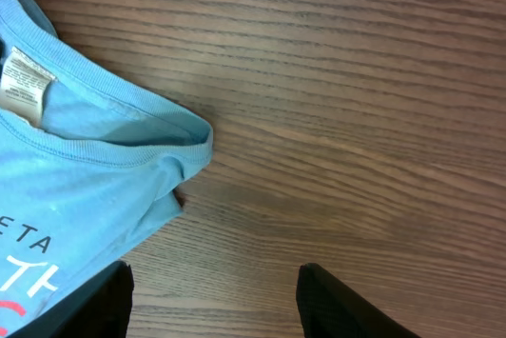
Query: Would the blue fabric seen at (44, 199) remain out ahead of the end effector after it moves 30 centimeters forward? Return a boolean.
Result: False
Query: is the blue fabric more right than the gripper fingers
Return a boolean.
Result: False
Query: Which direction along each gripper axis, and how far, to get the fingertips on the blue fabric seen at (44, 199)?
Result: Left by 13.5 centimeters / down by 5.4 centimeters / forward by 13.7 centimeters
